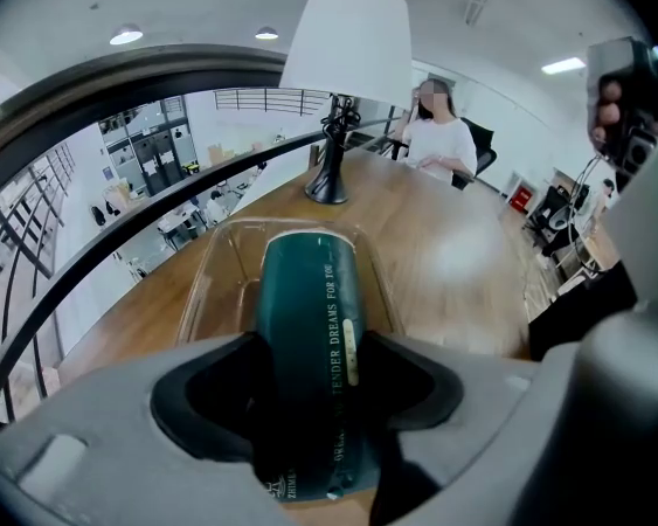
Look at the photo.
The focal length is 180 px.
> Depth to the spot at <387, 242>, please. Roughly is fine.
31 centimetres, roughly.
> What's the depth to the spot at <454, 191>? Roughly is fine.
It's roughly 55 centimetres from the lens.
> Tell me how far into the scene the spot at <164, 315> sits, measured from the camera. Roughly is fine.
That's 16 centimetres.
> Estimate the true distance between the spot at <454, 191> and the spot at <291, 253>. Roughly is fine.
Looks like 69 centimetres.
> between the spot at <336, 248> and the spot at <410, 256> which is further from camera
The spot at <410, 256> is further away.
